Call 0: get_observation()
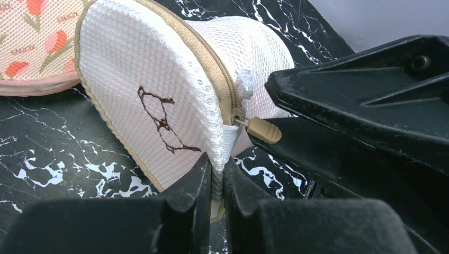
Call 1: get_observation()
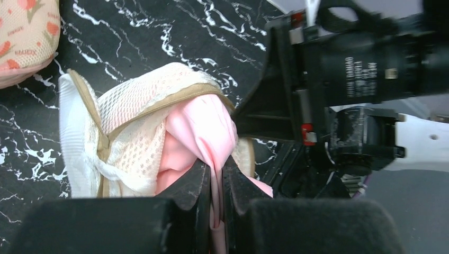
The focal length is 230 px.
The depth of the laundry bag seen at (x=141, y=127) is 0.136 metres.
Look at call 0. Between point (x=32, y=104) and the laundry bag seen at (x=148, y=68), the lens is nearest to the laundry bag seen at (x=148, y=68).
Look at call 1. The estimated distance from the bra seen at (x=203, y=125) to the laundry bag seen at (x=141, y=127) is 0.042 metres.
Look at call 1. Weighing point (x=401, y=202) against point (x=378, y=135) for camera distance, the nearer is point (x=378, y=135).
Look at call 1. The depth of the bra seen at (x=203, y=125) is 0.118 metres.
